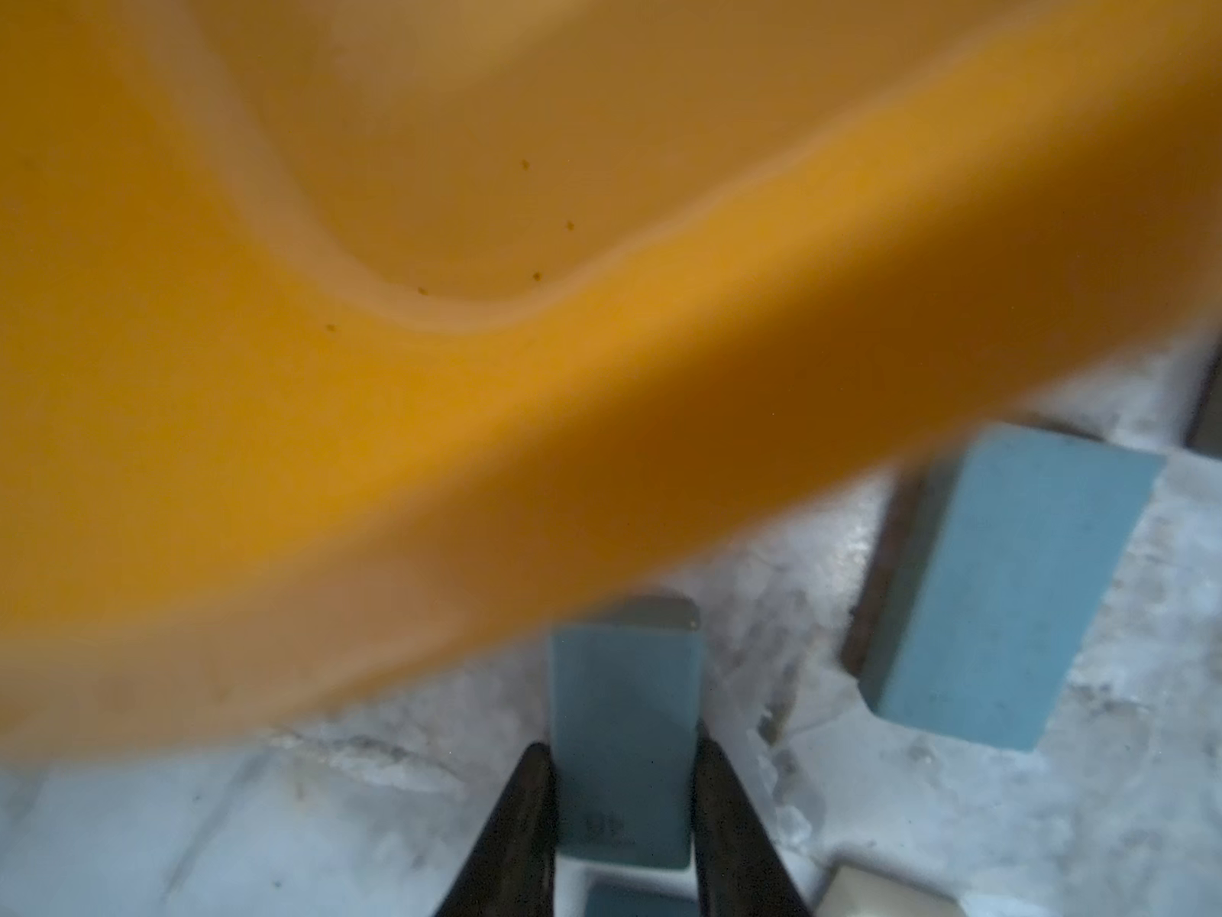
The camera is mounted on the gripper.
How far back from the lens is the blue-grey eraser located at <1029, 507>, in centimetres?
6.8 centimetres

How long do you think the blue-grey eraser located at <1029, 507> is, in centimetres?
4.3 centimetres

